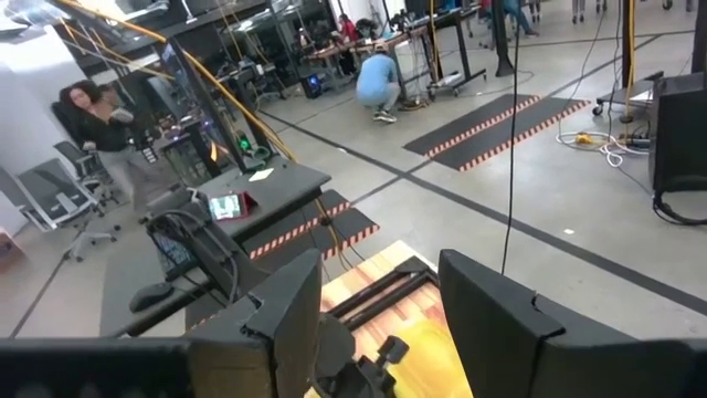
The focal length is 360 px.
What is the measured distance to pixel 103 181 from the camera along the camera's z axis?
5.08 metres

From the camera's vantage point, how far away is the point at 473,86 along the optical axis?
479.1cm

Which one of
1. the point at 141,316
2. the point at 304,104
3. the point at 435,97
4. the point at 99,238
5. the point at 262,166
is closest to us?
the point at 141,316

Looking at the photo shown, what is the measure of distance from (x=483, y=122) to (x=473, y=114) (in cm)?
29.0

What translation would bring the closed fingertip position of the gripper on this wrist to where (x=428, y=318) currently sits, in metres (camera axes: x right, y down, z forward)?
(0.148, 0.219, 0.617)

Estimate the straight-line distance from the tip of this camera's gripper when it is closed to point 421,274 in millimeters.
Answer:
737

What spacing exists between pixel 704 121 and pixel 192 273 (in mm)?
2422

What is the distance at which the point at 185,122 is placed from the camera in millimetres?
3441

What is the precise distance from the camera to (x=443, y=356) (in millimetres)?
644

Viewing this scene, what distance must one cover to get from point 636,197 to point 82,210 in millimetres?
5188

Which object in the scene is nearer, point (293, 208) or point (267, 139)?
point (293, 208)

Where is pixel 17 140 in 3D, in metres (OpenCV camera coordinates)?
(-4.493, -0.823, 4.805)

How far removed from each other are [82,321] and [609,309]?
357.3 centimetres

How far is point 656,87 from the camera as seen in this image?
73.84 inches

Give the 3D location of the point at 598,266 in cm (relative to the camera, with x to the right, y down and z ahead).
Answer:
(122.9, 32.2, 175.7)

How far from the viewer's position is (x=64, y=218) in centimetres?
397.1

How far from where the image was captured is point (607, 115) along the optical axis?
298.2 cm

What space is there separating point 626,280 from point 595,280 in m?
0.12

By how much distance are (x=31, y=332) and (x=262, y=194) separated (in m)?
3.15

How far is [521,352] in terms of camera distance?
0.07 m

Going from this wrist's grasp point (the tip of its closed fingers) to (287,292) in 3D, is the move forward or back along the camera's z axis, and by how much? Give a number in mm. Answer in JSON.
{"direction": "back", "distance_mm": 34}

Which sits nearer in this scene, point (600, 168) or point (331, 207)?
point (600, 168)

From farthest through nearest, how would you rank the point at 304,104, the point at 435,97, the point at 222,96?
the point at 304,104 → the point at 435,97 → the point at 222,96

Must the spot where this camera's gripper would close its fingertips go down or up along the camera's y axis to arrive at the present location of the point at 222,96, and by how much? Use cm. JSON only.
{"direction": "up", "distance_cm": 38.6}

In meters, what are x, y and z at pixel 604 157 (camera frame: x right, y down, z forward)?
(1.799, -0.312, 2.507)

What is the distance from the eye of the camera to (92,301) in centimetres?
309.1

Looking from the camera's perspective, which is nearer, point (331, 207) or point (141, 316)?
point (141, 316)
